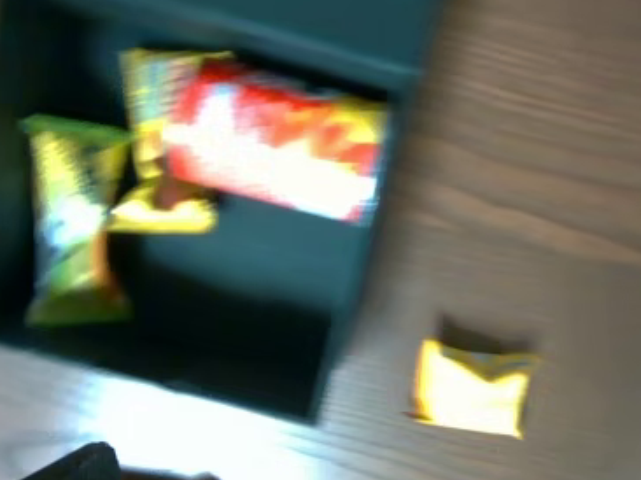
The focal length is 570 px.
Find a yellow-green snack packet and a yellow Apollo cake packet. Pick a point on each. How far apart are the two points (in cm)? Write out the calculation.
Yellow-green snack packet: pixel (77, 148), depth ≈ 30.8 cm
Yellow Apollo cake packet: pixel (470, 384), depth ≈ 34.0 cm
Offset across the image ≈ 25.7 cm
Depth offset = 34.0 - 30.8 = 3.2 cm
Distance = √(offset across the image² + depth offset²) = √(25.7² + 3.2²) = 25.9 cm
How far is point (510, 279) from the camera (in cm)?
36.0
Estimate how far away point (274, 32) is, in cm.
25.7
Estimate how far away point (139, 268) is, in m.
0.36
